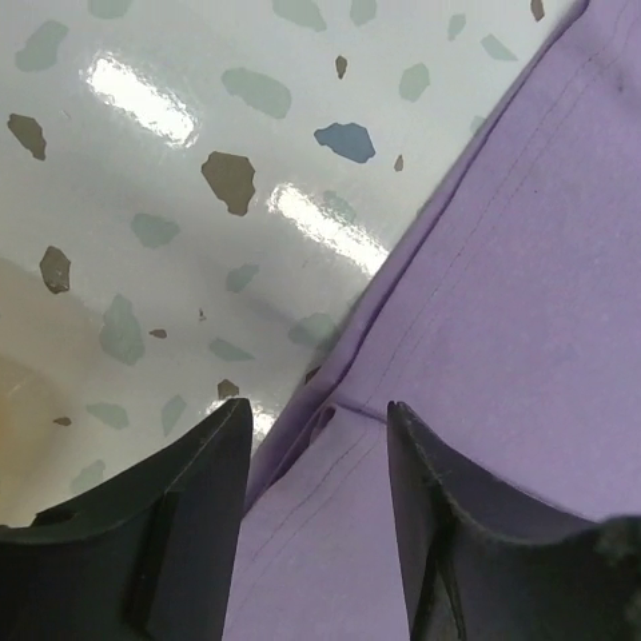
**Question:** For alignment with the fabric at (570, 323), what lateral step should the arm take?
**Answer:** right: 0.096 meters

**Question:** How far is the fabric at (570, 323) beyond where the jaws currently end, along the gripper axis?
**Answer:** 0.054 meters

